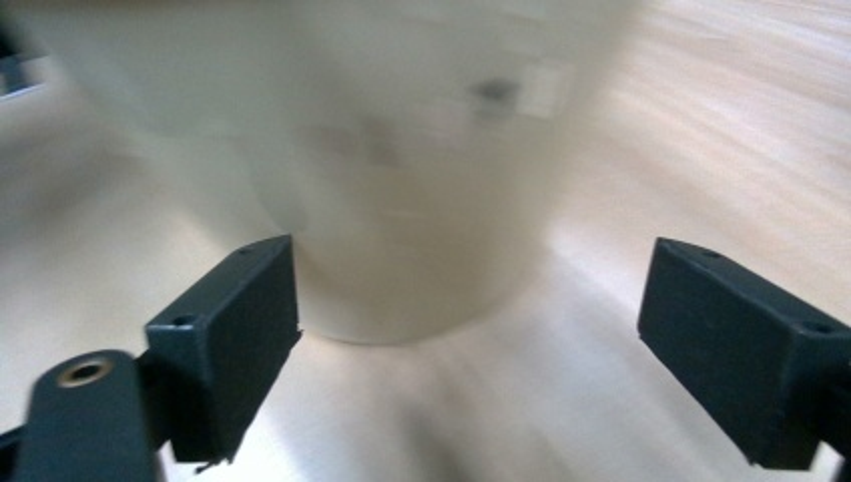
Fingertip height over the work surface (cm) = 5.4
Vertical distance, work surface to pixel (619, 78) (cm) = 0.0
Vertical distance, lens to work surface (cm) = 14.9
